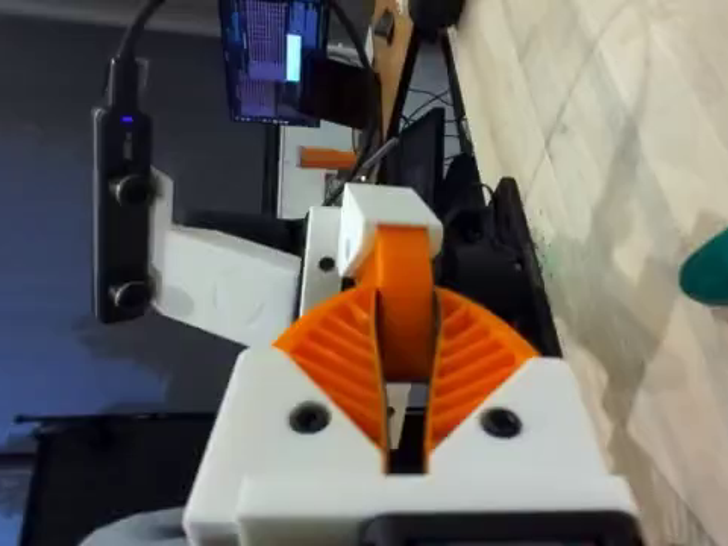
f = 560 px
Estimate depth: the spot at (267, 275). Approximately 11.5 inches.
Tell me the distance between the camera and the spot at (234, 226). Roughly 13.3 inches.
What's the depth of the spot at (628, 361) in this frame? 12.4 inches from the camera.
